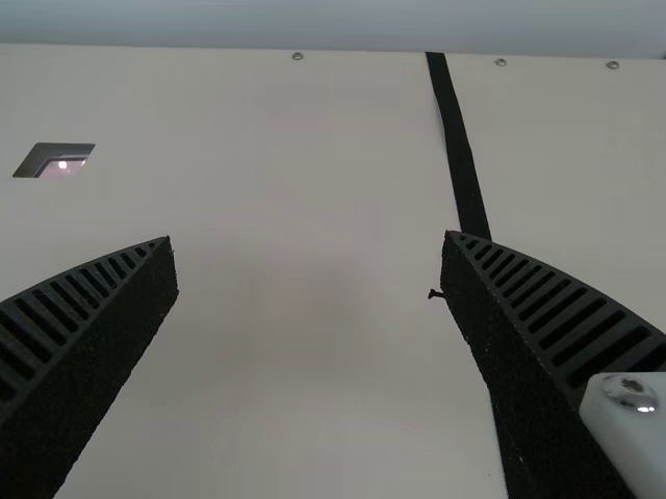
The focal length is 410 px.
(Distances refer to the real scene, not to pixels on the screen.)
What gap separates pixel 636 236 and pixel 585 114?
0.562 ft

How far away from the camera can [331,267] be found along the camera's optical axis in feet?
1.066

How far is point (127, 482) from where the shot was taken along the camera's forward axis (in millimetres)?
236

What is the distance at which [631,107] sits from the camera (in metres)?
0.454

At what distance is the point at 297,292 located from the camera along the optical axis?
31.1 centimetres

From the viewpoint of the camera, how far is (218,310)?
303mm

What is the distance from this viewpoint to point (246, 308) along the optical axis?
0.996 ft

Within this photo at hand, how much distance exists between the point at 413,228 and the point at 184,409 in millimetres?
222

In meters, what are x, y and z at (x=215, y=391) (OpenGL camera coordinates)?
(-0.078, -0.094, -0.268)

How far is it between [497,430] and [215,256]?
23.9 centimetres

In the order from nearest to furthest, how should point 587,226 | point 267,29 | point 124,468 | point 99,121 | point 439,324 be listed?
point 124,468
point 439,324
point 587,226
point 99,121
point 267,29

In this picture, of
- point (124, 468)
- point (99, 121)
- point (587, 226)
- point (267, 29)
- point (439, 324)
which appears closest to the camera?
point (124, 468)

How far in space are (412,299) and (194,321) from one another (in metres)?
0.162

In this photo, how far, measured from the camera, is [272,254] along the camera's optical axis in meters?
0.333

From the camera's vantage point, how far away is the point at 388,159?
1.316 ft

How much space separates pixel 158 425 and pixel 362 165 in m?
0.275

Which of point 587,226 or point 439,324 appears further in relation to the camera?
point 587,226

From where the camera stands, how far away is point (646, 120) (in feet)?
1.448

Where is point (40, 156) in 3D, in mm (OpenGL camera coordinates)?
(-297, 94, -408)

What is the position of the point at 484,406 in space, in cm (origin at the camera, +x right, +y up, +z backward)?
(9.7, -10.2, -26.1)

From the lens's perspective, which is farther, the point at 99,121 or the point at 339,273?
the point at 99,121

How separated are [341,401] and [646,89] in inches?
20.01
